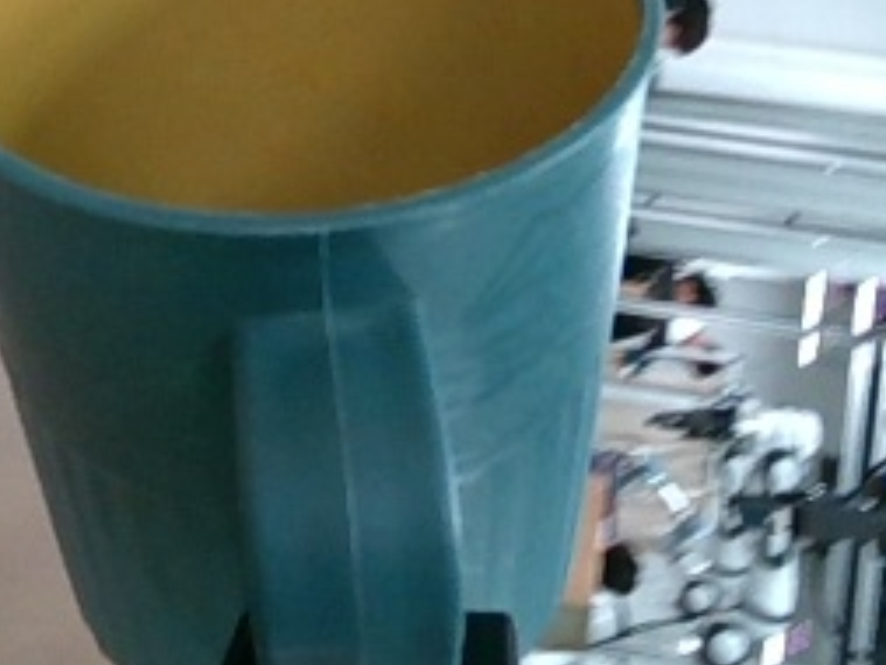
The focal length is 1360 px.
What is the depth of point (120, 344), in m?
0.127
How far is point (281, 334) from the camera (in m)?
0.117
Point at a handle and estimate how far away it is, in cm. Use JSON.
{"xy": [344, 449], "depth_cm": 11.1}
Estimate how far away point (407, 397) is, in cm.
11.4
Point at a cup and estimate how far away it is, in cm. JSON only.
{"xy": [281, 99], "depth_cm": 18.4}
